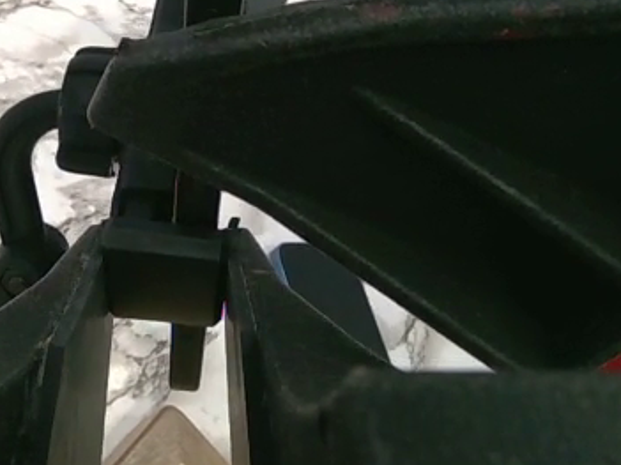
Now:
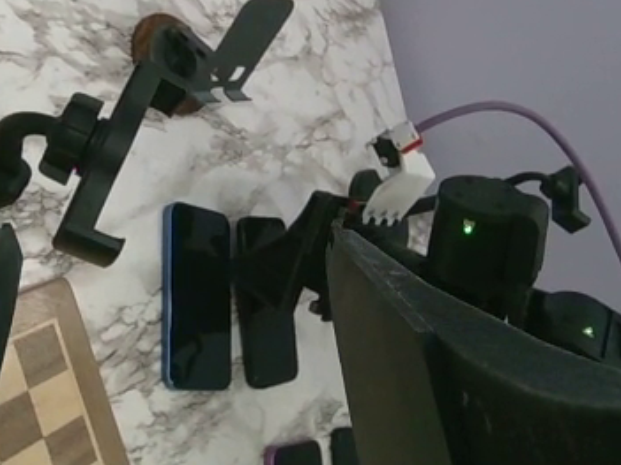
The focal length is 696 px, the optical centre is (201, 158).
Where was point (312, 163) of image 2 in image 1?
hidden
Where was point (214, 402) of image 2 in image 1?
hidden
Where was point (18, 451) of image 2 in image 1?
out of view
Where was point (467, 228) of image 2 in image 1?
moved
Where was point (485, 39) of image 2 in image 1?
out of view
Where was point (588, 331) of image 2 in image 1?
out of view
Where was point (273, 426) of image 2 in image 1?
hidden
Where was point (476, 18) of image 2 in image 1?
out of view
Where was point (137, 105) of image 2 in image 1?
moved
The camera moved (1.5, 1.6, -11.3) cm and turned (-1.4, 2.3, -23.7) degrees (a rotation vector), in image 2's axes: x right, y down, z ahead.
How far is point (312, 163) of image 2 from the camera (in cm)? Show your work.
In image 1: hidden, so can't triangulate
Estimated depth ≈ 74.8 cm
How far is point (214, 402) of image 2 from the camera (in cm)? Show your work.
In image 1: hidden, so can't triangulate
Estimated depth ≈ 55.2 cm
